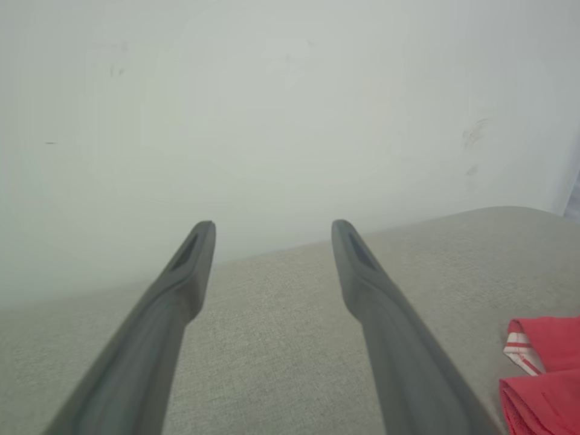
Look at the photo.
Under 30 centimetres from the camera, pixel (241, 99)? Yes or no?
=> no
